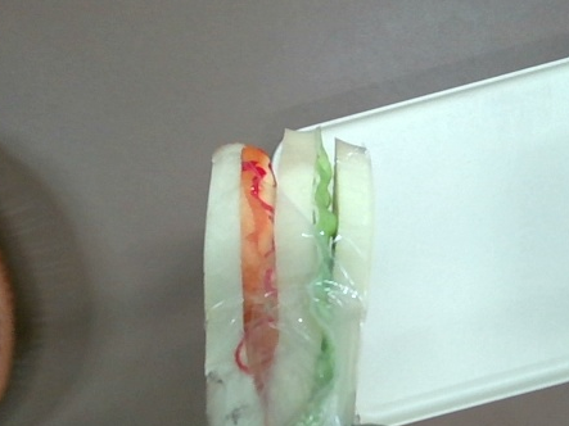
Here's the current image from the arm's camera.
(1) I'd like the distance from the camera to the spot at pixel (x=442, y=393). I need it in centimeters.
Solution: 41.5 cm
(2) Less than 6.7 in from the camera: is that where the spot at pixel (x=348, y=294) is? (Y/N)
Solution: Y
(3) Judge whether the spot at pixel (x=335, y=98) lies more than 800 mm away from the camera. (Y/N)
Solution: N
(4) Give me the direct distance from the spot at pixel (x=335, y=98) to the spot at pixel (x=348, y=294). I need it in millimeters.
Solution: 294 mm
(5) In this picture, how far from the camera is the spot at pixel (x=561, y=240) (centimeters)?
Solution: 39.4 cm
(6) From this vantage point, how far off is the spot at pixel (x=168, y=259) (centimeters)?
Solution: 42.2 cm
